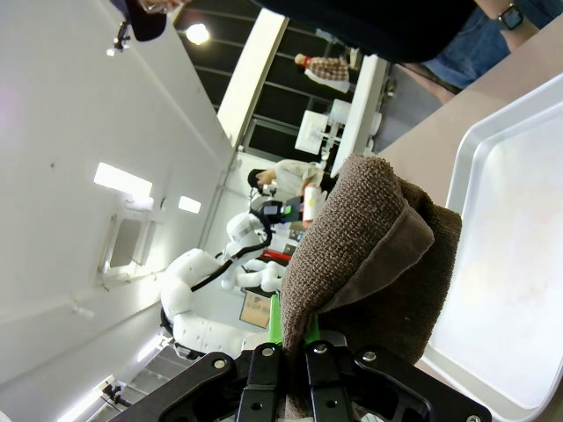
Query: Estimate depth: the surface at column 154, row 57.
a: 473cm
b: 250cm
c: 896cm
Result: b: 250cm
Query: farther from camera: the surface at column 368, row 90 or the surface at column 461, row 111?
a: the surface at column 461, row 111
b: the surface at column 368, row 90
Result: b: the surface at column 368, row 90
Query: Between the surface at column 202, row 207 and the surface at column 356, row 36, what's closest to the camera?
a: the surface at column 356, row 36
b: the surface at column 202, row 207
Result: a: the surface at column 356, row 36
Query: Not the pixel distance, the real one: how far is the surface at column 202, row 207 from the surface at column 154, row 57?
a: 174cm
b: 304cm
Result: b: 304cm
